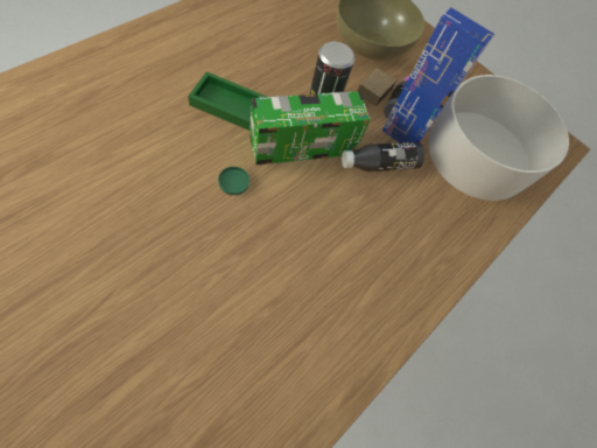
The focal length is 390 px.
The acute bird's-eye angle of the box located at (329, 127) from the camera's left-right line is 13 deg.
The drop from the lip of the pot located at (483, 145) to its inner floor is 9.8 cm.
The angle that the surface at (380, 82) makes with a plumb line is 90 deg.
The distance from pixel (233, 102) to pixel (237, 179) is 17.2 cm.
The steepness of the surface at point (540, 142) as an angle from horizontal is 88 deg.
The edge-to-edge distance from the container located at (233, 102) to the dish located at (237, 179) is 9.2 cm.
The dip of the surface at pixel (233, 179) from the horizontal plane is 0 deg.
